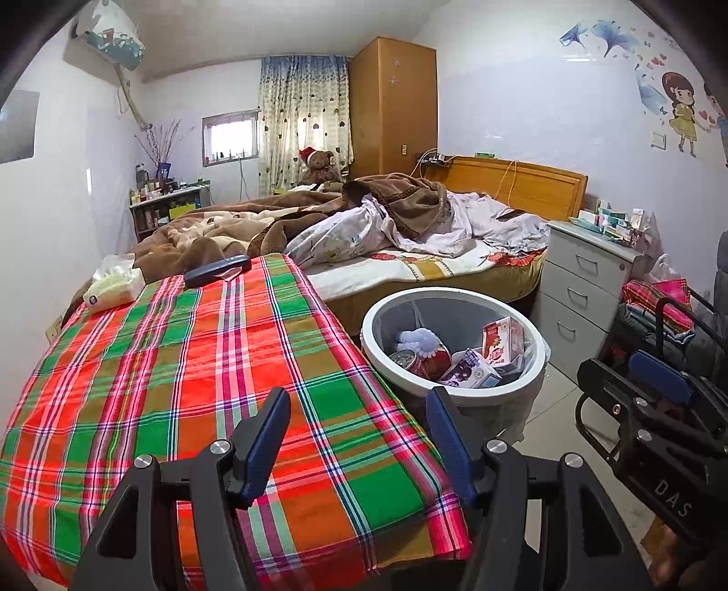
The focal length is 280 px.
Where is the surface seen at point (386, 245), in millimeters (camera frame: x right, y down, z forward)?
(94, -273, 1021)

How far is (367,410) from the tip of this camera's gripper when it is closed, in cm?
12.0

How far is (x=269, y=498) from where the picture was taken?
0.535ft

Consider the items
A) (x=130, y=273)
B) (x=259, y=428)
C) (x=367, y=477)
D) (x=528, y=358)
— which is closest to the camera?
(x=259, y=428)

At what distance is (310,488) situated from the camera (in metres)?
0.174

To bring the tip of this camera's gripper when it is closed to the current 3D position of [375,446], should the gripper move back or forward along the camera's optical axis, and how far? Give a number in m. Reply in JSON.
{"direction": "forward", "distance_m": 0.077}

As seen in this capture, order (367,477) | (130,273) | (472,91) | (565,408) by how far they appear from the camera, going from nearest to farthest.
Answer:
1. (367,477)
2. (130,273)
3. (565,408)
4. (472,91)

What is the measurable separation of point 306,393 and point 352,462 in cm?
8.6

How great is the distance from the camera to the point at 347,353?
311 millimetres

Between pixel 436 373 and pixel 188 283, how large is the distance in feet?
1.548

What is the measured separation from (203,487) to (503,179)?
1.853m

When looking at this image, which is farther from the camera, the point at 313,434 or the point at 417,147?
the point at 417,147

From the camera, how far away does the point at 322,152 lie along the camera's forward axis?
2382mm

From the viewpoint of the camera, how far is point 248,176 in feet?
7.670

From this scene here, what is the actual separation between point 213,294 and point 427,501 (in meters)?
0.455

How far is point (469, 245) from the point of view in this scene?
41.43 inches

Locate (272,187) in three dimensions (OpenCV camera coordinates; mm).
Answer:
(-863, -1274, 2420)

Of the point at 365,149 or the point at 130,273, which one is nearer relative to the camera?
the point at 130,273

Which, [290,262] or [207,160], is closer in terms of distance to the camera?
[290,262]

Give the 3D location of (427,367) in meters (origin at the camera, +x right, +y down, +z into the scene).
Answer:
(0.089, 0.065, 0.365)

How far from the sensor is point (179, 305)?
0.416 meters

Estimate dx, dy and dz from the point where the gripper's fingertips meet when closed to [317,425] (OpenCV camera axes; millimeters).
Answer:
(-37, 57, 96)

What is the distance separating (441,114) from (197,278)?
2373mm

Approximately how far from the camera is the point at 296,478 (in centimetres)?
18.1

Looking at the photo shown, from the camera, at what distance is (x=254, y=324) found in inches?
14.28

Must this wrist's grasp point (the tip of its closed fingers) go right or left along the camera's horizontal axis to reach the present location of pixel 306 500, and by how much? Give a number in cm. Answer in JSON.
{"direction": "left", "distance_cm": 3.8}

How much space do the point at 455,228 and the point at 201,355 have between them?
3.584 feet
